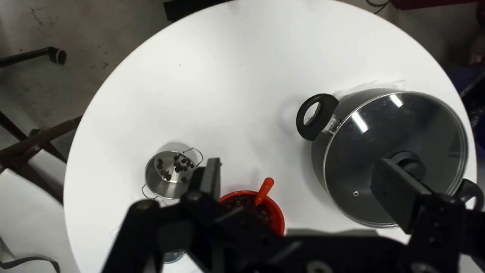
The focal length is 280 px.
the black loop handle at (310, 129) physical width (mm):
52
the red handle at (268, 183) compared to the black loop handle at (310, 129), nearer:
black loop handle
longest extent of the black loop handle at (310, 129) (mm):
78
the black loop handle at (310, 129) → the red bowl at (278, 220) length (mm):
231
